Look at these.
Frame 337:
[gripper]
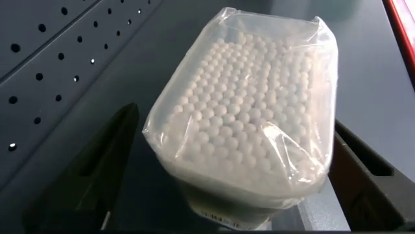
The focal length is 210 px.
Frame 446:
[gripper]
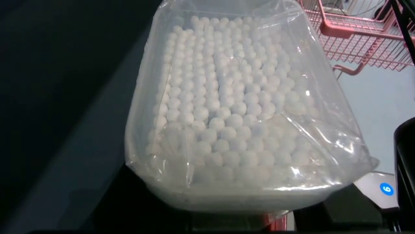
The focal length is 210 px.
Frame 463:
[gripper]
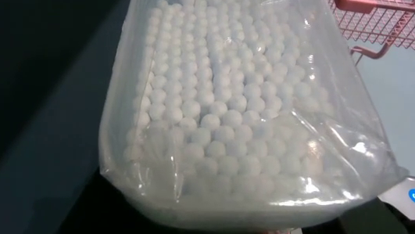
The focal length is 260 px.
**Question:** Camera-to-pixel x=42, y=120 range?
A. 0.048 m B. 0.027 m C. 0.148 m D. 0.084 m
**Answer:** C

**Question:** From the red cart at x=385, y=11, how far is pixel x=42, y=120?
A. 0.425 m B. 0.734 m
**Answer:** B

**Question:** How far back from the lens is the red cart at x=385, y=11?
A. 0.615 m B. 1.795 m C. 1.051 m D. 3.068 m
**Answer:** A

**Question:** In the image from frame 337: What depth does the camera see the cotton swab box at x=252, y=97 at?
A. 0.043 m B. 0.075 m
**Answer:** B

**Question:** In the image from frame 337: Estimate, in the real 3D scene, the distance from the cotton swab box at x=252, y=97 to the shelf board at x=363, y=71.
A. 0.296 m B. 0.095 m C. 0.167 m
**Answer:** C

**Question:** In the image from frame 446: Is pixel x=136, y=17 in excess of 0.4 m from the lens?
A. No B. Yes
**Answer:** A

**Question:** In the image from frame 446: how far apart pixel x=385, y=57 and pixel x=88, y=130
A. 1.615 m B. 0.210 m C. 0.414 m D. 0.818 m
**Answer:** D

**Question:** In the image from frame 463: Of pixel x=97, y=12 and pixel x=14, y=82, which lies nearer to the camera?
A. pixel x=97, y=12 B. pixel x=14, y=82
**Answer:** B

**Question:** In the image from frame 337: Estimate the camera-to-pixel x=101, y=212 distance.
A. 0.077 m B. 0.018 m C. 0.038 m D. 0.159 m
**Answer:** A

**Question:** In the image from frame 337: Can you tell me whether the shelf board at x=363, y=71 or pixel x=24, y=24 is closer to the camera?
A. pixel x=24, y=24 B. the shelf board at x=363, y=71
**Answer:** A

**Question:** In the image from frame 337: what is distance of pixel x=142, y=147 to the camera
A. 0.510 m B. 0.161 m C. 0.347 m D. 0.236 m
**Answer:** B

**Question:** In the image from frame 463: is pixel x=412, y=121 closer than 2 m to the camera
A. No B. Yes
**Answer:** B

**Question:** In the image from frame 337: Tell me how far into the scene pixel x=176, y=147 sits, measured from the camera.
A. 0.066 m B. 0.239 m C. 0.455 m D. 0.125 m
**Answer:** A

